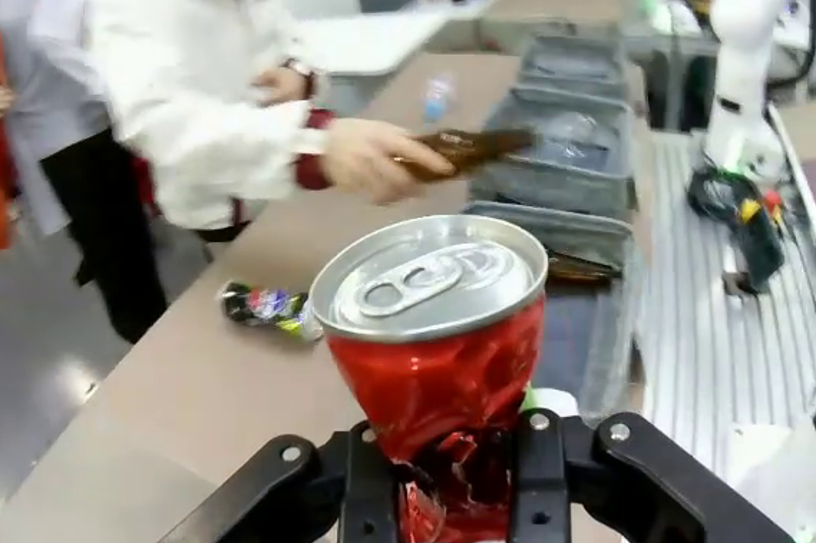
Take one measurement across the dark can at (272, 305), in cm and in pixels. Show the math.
True size ≈ 4.2 cm
Edge pixels: (268, 325), (276, 290)
Apparent size = √((276 − 268)² + (325 − 290)²) = 36 px
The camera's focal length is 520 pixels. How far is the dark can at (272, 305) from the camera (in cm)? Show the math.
Depth = focal length × true size ÷ apparent size = 520 × 4.2 ÷ 36 = 60.7 cm
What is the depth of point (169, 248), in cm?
212.3
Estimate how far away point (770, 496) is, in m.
0.373
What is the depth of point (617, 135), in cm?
79.7
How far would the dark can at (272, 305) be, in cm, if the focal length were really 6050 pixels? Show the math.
Depth = focal length × true size ÷ apparent size = 6050 × 4.2 ÷ 36 = 705.8 cm
